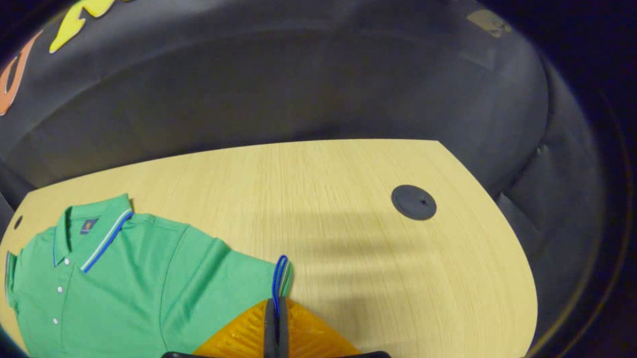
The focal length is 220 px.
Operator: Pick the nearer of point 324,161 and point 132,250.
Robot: point 132,250
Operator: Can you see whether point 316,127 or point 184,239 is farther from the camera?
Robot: point 316,127
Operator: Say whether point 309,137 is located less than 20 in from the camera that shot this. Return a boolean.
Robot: true
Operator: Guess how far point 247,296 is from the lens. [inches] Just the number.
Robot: 5.3
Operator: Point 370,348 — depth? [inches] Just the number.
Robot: 4.1
